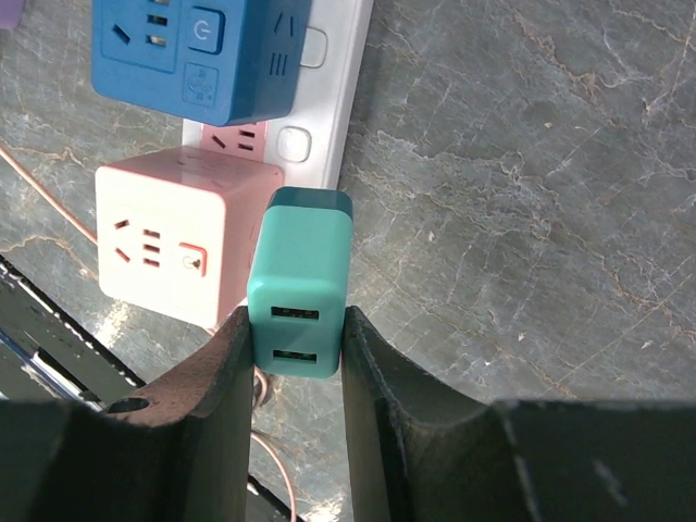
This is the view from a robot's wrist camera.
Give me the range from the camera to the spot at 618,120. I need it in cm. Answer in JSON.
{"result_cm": 21.5}

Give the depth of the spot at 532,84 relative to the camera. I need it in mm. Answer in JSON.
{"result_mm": 217}

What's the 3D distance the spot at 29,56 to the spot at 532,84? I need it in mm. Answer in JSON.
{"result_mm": 278}

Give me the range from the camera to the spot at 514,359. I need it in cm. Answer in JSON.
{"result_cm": 26.6}

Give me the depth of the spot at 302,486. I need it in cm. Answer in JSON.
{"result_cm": 33.7}

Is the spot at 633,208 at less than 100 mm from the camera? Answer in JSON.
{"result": false}

